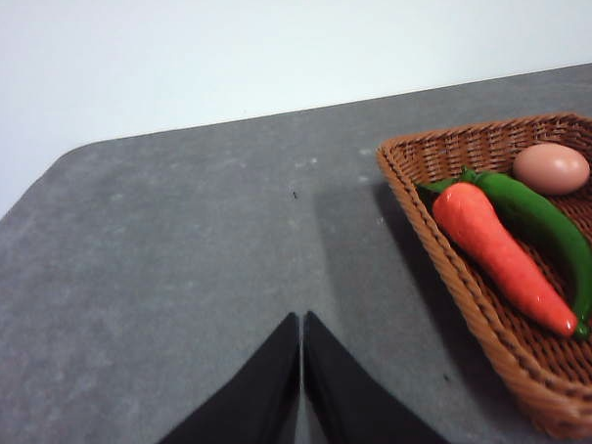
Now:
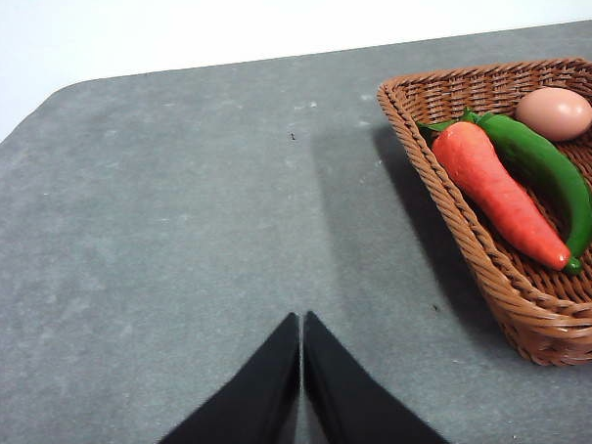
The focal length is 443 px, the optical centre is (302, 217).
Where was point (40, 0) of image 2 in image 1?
[49, 69]
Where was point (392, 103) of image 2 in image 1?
[391, 166]
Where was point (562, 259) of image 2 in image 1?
[569, 326]
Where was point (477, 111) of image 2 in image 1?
[474, 167]
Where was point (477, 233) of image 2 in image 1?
[482, 307]
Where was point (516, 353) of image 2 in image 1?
[530, 425]
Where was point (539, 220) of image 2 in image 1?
[544, 285]
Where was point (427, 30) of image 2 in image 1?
[421, 83]
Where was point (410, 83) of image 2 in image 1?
[407, 144]
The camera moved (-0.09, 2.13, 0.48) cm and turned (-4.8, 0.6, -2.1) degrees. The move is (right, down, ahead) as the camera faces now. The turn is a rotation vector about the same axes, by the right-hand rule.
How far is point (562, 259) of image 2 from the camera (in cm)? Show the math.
Match in image 1: (569, 326)
Lens distortion: small
With the camera's turn undone = (569, 326) rotated by (4.8, -0.6, 2.1) degrees = (555, 296)
Disparity in y = 296 − 259 = 37 px
Pixels from centre = 296 − 217 = 79 px
Depth = (focal length × move down − pixels from centre × move ahead) ÷ disparity = (443 × 2.13 − 79 × 0.48) ÷ 37 = (943.59 − 37.92) ÷ 37 = 905.67 ÷ 37 = 24.5 cm
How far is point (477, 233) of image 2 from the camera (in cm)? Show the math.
Match in image 1: (482, 307)
Lens distortion: small
With the camera's turn undone = (482, 307) rotated by (4.8, -0.6, 2.1) degrees = (471, 275)
Disparity in y = 275 − 233 = 42 px
Pixels from centre = 275 − 217 = 58 px
Depth = (focal length × move down − pixels from centre × move ahead) ÷ disparity = (443 × 2.13 − 58 × 0.48) ÷ 42 = (943.59 − 27.84) ÷ 42 = 915.75 ÷ 42 = 21.8 cm
